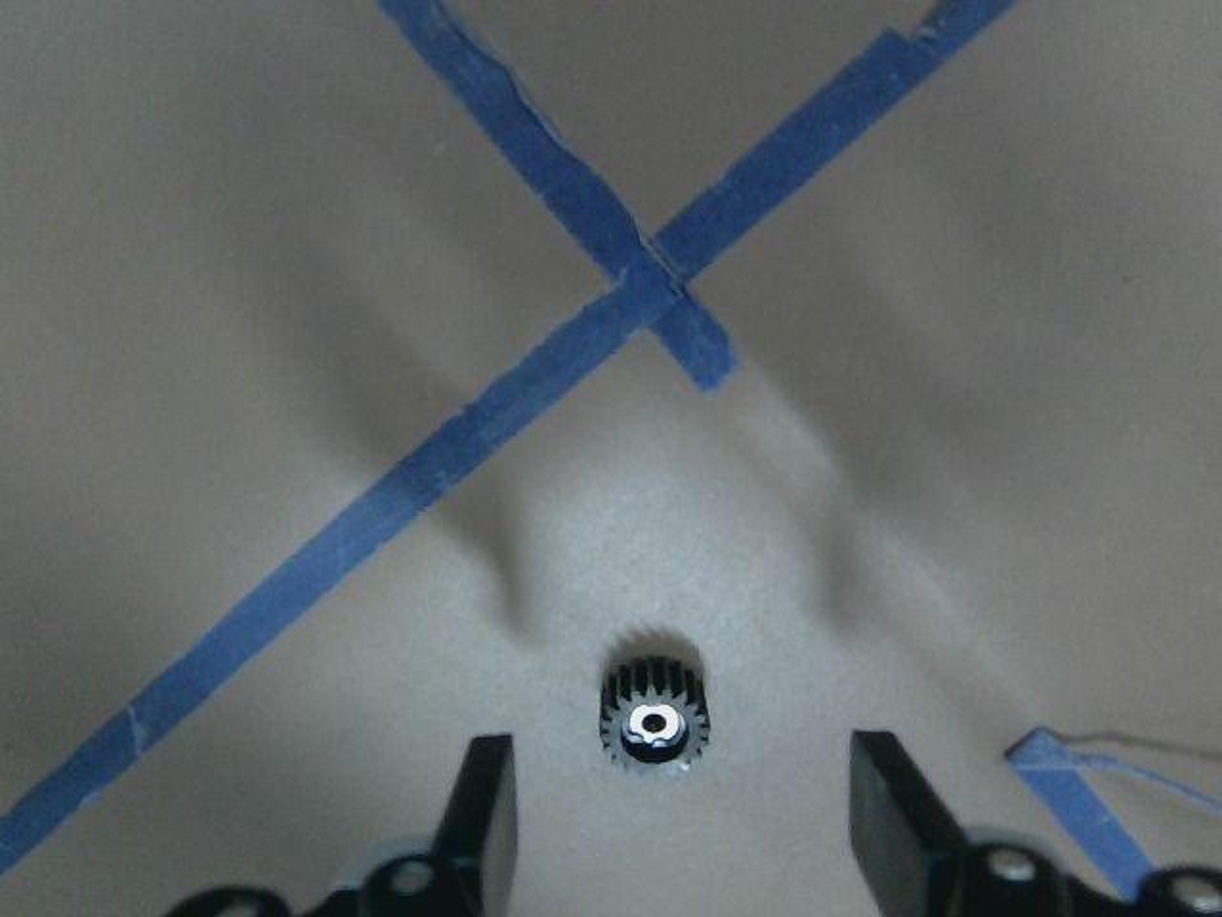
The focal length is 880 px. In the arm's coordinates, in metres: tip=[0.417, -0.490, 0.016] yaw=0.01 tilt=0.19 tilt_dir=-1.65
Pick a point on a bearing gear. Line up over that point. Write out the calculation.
Bearing gear: pixel (657, 719)
Where the gripper would land: (678, 734)
Error right in the image ≈ -0.004 m
Error up in the image ≈ 0.003 m
Image right, in the arm's axes = (cos(yaw), sin(yaw)) = (cos(0.01), sin(0.01)) = (1.000, 0.010)
Image up, in the arm's axes = (-sin(yaw), cos(yaw)) = (-0.010, 1.000)
Move = error right * image right + error up * image up = -0.004 * (1.000, 0.010) + 0.003 * (-0.010, 1.000) = (-0.004, 0.003) m
Goal = tip + move = (0.417, -0.490) + (-0.004, 0.003) = (0.413, -0.487) m
Distance to move = sqrt((-0.004)^2 + 0.003^2) = 0.005 m
Lined up already (within 0.02 m)? 0.005 < 0.02, so yes
